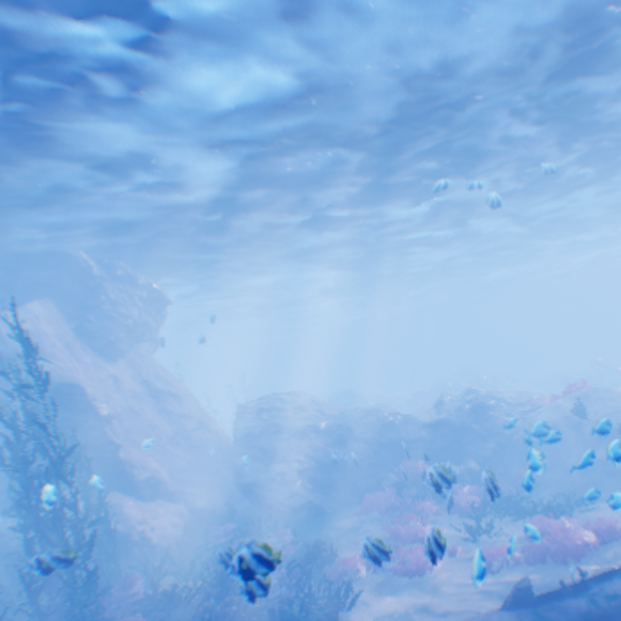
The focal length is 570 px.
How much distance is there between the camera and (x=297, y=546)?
18.2 meters

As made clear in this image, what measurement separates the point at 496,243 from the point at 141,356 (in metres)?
25.5

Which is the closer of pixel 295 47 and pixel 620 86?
pixel 295 47

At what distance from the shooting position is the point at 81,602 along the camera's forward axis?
42.3 ft

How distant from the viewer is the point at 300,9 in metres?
11.6

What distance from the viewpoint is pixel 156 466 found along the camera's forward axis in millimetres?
22056

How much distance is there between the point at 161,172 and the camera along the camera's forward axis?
18.5 meters

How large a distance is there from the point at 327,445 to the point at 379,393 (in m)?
22.6

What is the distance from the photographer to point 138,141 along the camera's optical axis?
16.3 metres

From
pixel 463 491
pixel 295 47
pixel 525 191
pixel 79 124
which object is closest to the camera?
pixel 295 47

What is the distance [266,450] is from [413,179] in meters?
12.3

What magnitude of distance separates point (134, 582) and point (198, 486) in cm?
936

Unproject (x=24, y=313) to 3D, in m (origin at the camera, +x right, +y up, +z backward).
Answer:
(-9.91, -0.36, -22.55)

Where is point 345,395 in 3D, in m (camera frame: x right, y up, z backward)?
(2.94, -6.93, -44.98)

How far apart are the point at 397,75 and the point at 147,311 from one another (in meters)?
17.8

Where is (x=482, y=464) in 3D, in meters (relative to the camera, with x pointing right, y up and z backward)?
(7.23, -6.51, -22.46)

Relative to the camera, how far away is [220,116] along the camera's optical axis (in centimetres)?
1548

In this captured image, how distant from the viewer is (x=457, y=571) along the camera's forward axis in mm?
14549

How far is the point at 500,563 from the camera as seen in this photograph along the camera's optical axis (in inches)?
570

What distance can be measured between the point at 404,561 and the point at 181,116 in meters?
13.0

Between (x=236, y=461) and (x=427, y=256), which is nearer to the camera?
(x=236, y=461)

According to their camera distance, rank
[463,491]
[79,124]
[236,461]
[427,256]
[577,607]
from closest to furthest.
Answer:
1. [577,607]
2. [79,124]
3. [463,491]
4. [236,461]
5. [427,256]

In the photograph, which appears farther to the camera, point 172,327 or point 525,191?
point 172,327
